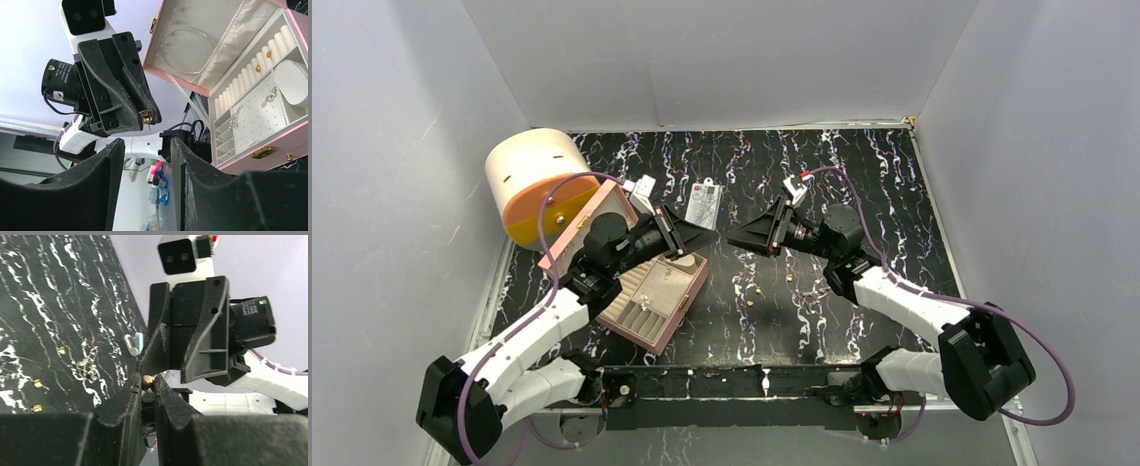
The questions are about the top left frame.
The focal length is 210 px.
**Find the distance between the tiny gold stud at 145,115 and the camera. (Unit: centimeters)**
about 17.3 cm

**How long would a straight line from the tiny gold stud at 145,115 to pixel 83,109 be? (Unit: centimeters)**
about 18.0 cm

**If you stretched a string from pixel 193,146 straight to pixel 66,48, how long would it be? (Unit: centimeters)**
about 51.7 cm

**between pixel 130,83 and pixel 66,48 which is further from camera**
pixel 66,48

**does the camera sit more than 20 cm from pixel 193,146
Answer yes or no.**
yes

